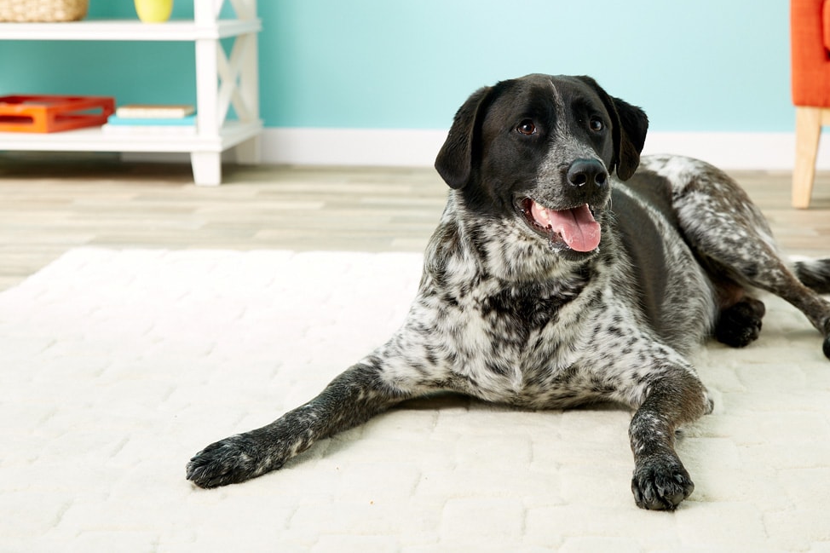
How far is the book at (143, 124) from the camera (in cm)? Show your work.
Endpoints: (103, 125), (196, 124)
Real span ≈ 37.9 cm
Span in the image = √((196 - 103)² + (125 - 124)²) = 93 px
Focal length ≈ 1090 px
Depth = focal length · real span / span in the image = 1090 · 37.9 / 93 = 444.2 cm
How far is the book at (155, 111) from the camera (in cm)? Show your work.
Endpoints: (116, 111), (195, 111)
Real span ≈ 32.2 cm
Span in the image = 195 - 116 = 79 px
Depth = focal length · real span / span in the image = 1090 · 32.2 / 79 = 444.3 cm
